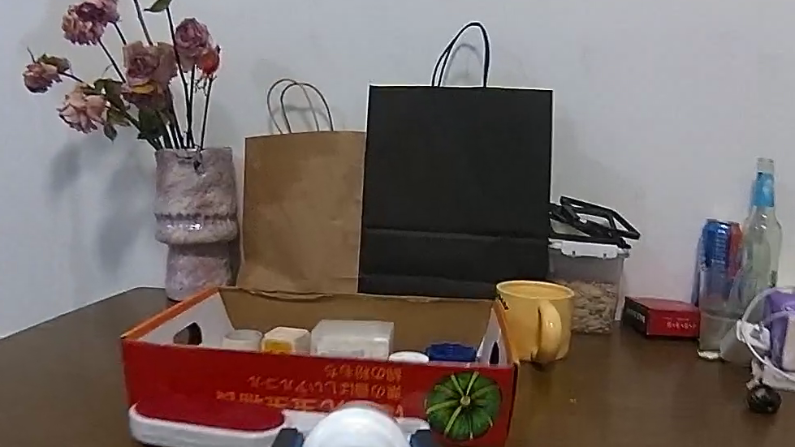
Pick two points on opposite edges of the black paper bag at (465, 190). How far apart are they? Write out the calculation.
Physical size ≈ 25.5 cm
Edge pixels: (363, 185), (550, 195)
Size in pixels = √((550 − 363)² + (195 − 185)²) = 187 px
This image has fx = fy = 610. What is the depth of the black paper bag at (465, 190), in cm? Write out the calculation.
Depth = focal length × physical size ÷ size in pixels = 610 × 25.5 ÷ 187 = 83.2 cm
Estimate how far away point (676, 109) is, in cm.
78.9
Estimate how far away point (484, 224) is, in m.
0.791
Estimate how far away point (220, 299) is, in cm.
70.4
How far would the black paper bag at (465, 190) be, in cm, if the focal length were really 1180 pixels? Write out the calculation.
Depth = focal length × physical size ÷ size in pixels = 1180 × 25.5 ÷ 187 = 160.9 cm
